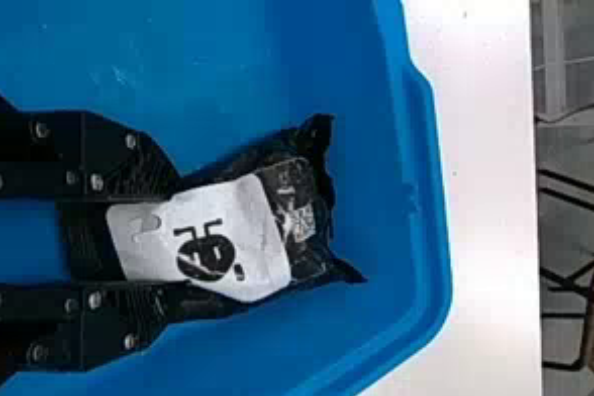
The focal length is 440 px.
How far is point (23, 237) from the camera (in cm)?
17.1
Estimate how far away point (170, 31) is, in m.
0.190
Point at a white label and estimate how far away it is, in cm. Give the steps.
Pixel: (201, 237)
Edges: (122, 267), (277, 232)
Size in the image = √((277 − 122)² + (267 − 232)²) = 159 px
Real size ≈ 6.4 cm
Depth = focal length × real size / size in the image = 440 × 6.4 / 159 = 17.7 cm
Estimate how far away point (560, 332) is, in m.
1.999
